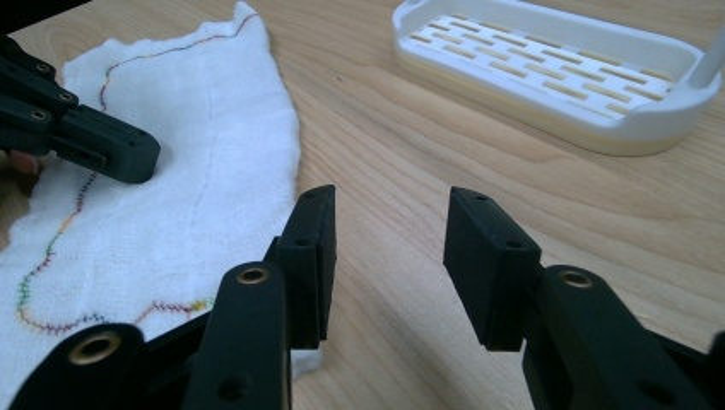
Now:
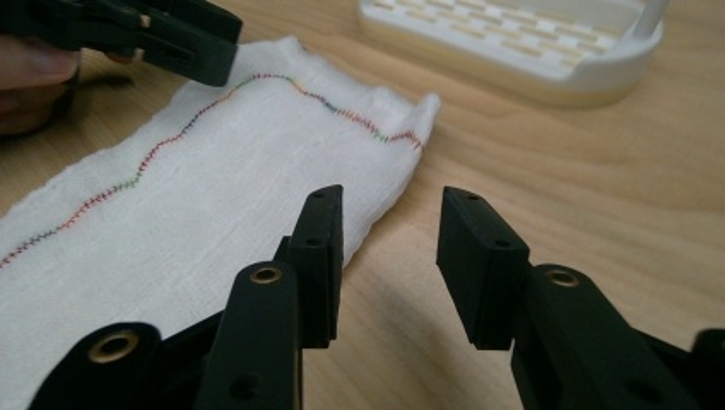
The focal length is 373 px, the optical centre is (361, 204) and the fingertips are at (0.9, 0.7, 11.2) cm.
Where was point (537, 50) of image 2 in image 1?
[582, 93]
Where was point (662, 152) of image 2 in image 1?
[719, 210]
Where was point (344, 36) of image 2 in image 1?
[380, 68]
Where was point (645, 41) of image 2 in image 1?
[701, 91]
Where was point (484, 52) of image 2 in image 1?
[525, 92]
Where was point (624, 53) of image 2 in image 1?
[680, 104]
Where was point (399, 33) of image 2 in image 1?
[435, 68]
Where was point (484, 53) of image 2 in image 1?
[525, 94]
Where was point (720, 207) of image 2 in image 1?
out of view
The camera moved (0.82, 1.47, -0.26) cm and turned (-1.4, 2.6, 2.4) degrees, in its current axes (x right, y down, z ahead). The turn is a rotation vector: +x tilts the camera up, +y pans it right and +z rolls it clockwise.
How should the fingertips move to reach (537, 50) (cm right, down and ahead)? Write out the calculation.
Same point in image 1: (582, 93)
Lens distortion: small
Without the rotation = (582, 93) rotated by (1.4, -2.6, -2.4) degrees = (556, 77)
Shift in y = 77 - 50 = 27 px
Pixels from centre = 77 - 204 = -127 px
Depth = (focal length * move down - pixels from centre * move ahead) / shift = (373 * 1.47 - (-127) * (-0.26)) / 27 = (548.31 - 33.02) / 27 = 515.29 / 27 = 19.1 cm
Right of the camera = (x - centre x) * depth / focal length = (537 - 361) * 19.1 / 373 = 9.0 cm
Down from the camera = (y - centre y) * depth / focal length = (50 - 204) * 19.1 / 373 = -7.9 cm
From the fingertips = (right, down, depth) - fingertips = (9.0, -7.9, 19.1) - (0.9, 0.7, 11.2) = (8.1, -8.6, 7.9) cm
Between the fingers? no
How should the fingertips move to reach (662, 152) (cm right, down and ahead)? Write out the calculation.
Same point in image 1: (719, 210)
Lens distortion: small
Without the rotation = (719, 210) rotated by (1.4, -2.6, -2.4) degrees = (688, 187)
Shift in y = 187 - 152 = 35 px
Pixels from centre = 187 - 204 = -17 px
Depth = (focal length * move down - pixels from centre * move ahead) / shift = (373 * 1.47 - (-17) * (-0.26)) / 35 = (548.31 - 4.42) / 35 = 543.89 / 35 = 15.5 cm
Right of the camera = (x - centre x) * depth / focal length = (662 - 361) * 15.5 / 373 = 12.5 cm
Down from the camera = (y - centre y) * depth / focal length = (152 - 204) * 15.5 / 373 = -2.2 cm
From the fingertips = (right, down, depth) - fingertips = (12.5, -2.2, 15.5) - (0.9, 0.7, 11.2) = (11.6, -2.9, 4.3) cm
Between the fingers? no
